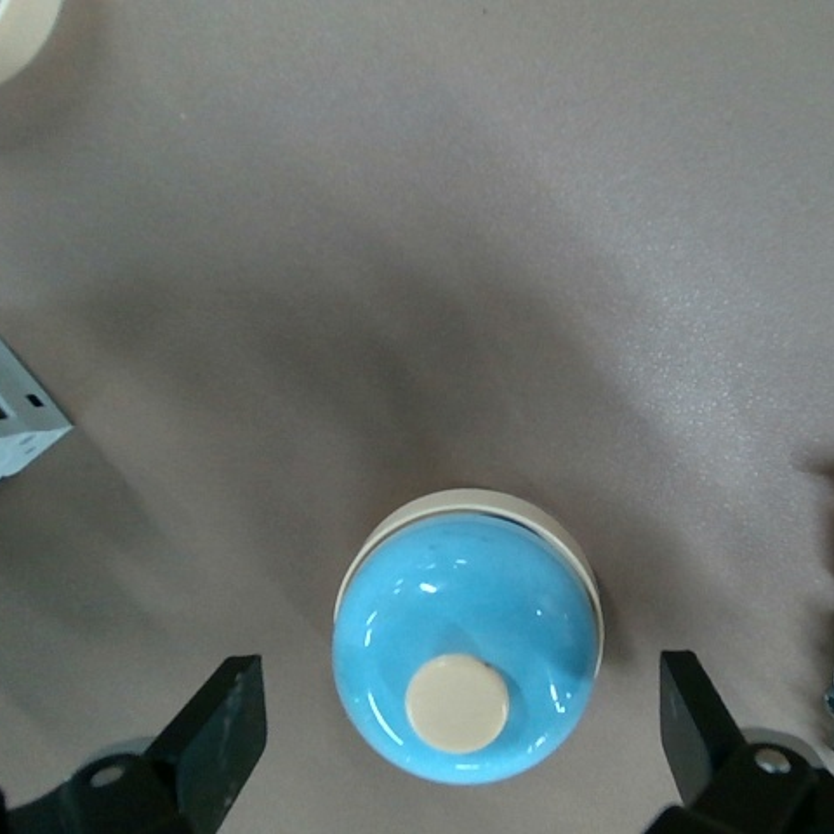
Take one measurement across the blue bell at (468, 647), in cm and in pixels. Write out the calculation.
True size ≈ 6.3 cm
Edges: (468, 489), (468, 784)
Apparent size = 784 - 489 = 295 px
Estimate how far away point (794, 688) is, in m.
0.167
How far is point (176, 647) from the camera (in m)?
0.172
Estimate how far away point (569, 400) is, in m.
0.159
